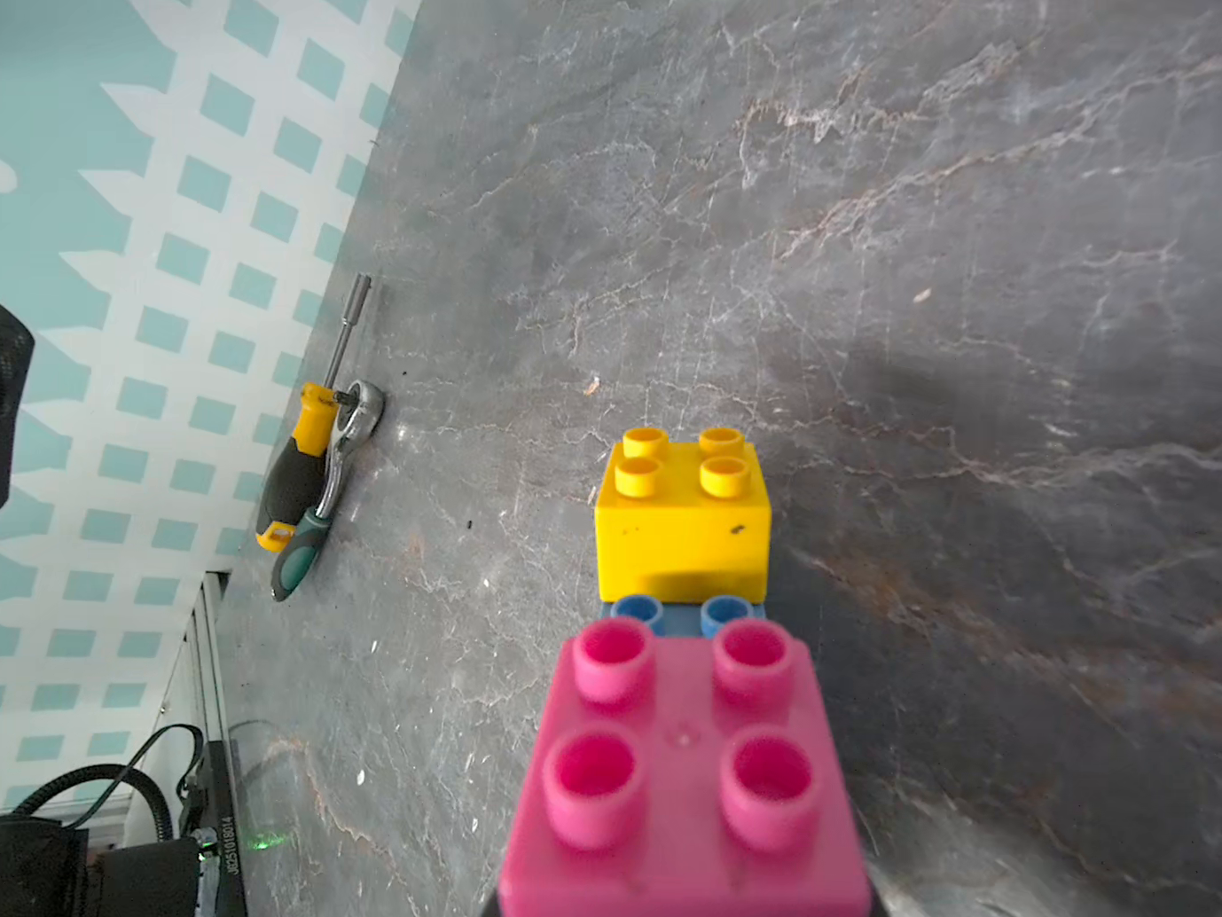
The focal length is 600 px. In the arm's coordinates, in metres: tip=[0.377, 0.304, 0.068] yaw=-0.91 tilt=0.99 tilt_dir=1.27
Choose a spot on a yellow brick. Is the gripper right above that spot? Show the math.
Yellow brick: pixel (685, 503)
Spot straight below the gripper: (835, 808)
Error right in the image ≈ 0.003 m
Error up in the image ≈ 0.054 m
Image right, in the arm's axes = (cos(yaw), sin(yaw)) = (cos(-0.91), sin(-0.91)) = (0.614, -0.790)
Image up, in the arm's axes = (-sin(yaw), cos(yaw)) = (0.790, 0.614)
Move = error right × image right + error up × image up = 0.003 × (0.614, -0.790) + 0.054 × (0.790, 0.614) = (0.045, 0.031) m
Target = tip + move = (0.377, 0.304) + (0.045, 0.031) = (0.422, 0.335) m
Distance to move = √(0.045² + 0.031²) = 0.055 m
Lined up (within 0.02 m)? 0.055 ≥ 0.02, so no
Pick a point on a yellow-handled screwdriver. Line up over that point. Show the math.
Yellow-handled screwdriver: pixel (295, 477)
Spot straight below the gripper: (835, 808)
Error right in the image ≈ -0.357 m
Error up in the image ≈ 0.151 m
Image right, in the arm's axes = (cos(yaw), sin(yaw)) = (cos(-0.91), sin(-0.91)) = (0.614, -0.790)
Image up, in the arm's axes = (-sin(yaw), cos(yaw)) = (0.790, 0.614)
Move = error right × image right + error up × image up = -0.357 × (0.614, -0.790) + 0.151 × (0.790, 0.614) = (-0.100, 0.375) m
Target = tip + move = (0.377, 0.304) + (-0.100, 0.375) = (0.277, 0.679) m
Distance to move = √((-0.100)² + 0.375²) = 0.388 m
Lined up to begin with (within 0.02 m)? 0.388 ≥ 0.02, so no
